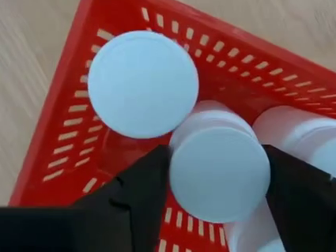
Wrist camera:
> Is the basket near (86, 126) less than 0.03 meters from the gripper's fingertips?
No.
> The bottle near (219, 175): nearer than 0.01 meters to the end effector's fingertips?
No.
